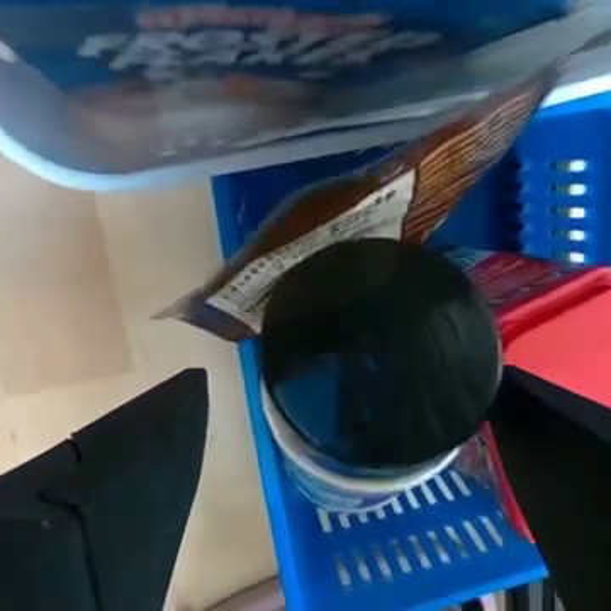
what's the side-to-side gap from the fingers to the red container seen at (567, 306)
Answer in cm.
right: 5.0 cm
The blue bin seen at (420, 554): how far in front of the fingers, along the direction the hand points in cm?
5.3 cm
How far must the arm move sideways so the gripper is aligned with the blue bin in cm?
right: 2.8 cm
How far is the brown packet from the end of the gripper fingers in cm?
4.1 cm
